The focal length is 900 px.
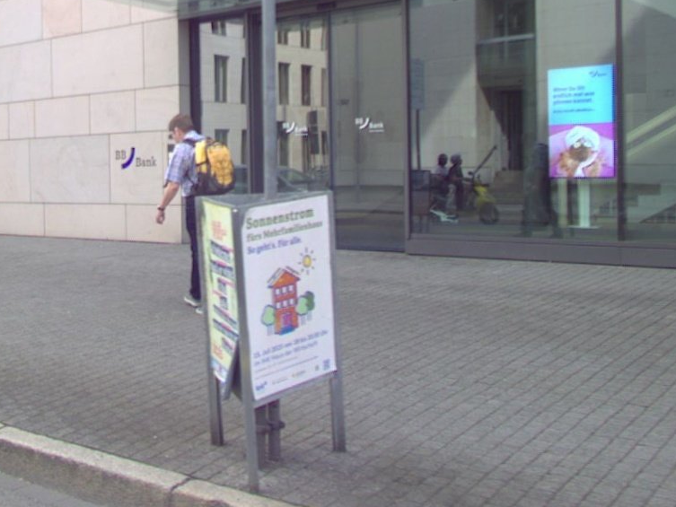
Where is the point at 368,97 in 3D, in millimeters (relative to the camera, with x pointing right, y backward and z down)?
(1012, -32625, -5420)

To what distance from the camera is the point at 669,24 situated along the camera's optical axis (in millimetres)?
26589

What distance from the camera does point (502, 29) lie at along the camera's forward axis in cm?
3115

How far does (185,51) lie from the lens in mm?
13161

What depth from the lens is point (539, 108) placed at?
28.7m

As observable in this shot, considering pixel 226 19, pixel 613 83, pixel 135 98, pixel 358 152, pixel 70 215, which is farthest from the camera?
pixel 358 152

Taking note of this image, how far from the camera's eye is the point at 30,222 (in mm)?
15106

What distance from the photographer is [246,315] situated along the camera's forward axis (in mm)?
7892

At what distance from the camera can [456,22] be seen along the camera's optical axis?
3048 cm

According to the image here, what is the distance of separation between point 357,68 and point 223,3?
20904 mm

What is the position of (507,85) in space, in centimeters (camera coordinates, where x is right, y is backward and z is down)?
(531, -3053, -531)

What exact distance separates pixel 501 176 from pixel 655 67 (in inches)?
227

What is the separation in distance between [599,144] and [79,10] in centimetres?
1804

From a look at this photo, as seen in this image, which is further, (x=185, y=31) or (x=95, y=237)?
(x=95, y=237)

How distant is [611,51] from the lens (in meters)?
27.5

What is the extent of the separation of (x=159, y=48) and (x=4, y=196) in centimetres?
443

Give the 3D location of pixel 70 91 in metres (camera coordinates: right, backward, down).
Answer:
(-4.44, -14.36, -2.62)

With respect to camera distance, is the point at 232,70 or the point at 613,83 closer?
the point at 232,70

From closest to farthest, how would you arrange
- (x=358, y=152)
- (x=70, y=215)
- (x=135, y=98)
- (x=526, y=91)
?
(x=135, y=98) → (x=70, y=215) → (x=526, y=91) → (x=358, y=152)

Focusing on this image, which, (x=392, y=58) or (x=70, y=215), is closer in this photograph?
(x=70, y=215)

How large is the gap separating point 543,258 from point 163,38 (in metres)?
6.23

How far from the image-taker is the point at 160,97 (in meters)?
13.4

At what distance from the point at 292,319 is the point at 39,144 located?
29.2 feet
